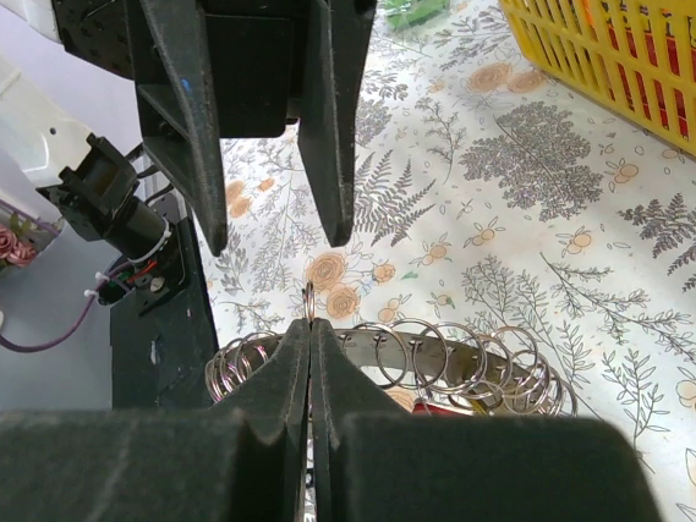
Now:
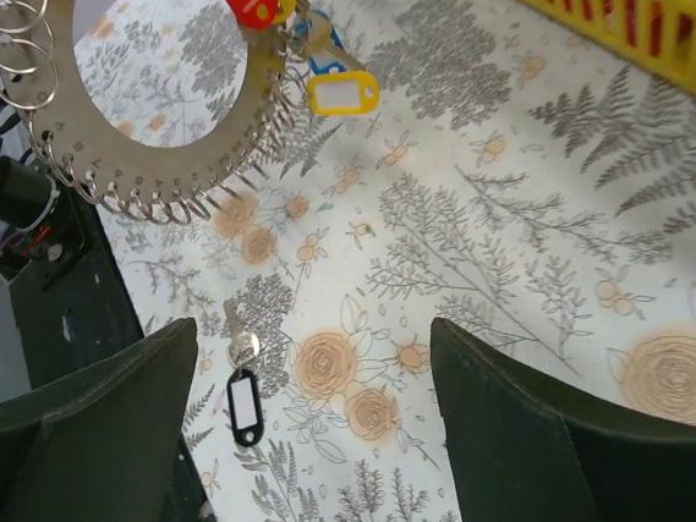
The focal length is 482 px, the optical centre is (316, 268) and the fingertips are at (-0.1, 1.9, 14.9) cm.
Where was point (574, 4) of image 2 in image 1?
[670, 121]
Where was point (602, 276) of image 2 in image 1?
[684, 376]
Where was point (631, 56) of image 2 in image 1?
out of view
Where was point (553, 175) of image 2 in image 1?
[638, 273]
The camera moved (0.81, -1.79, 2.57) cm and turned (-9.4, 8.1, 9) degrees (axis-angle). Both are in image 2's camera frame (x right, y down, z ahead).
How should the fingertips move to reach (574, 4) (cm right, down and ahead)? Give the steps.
Match in image 1: (670, 121)
Lens distortion: small, but the shift is too small to rely on once the turn is undone
Depth by eye ≈ 25.4 cm
Right of the camera ≈ 13.8 cm
Down from the camera ≈ -14.1 cm
Offset = (right, down, depth) - fingertips = (13.8, -14.1, 25.4) - (-0.1, 1.9, 14.9) = (13.9, -16.0, 10.5) cm
Would the fingertips close on that exact spot? no
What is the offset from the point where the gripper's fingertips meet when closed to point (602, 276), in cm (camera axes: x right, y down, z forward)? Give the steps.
Match in image 1: (684, 376)
Lens distortion: small
Corrected for the turn = (684, 376) rotated by (9.4, -8.1, -9) degrees = (587, 242)
Shift in y = 242 - 276 = -34 px
Pixels from centre = 242 - 268 = -26 px
Depth = (focal length · move down - pixels from centre · move ahead) / shift = (482 · (-1.79) - (-26) · 2.57) / (-34) = (-862.78 - (-66.82)) / (-34) = -795.96 / (-34) = 23.4 cm
Right of the camera ≈ 14.1 cm
Down from the camera ≈ 0.4 cm
Offset = (right, down, depth) - fingertips = (14.1, 0.4, 23.4) - (-0.1, 1.9, 14.9) = (14.2, -1.5, 8.5) cm
Would the fingertips close on that exact spot? no
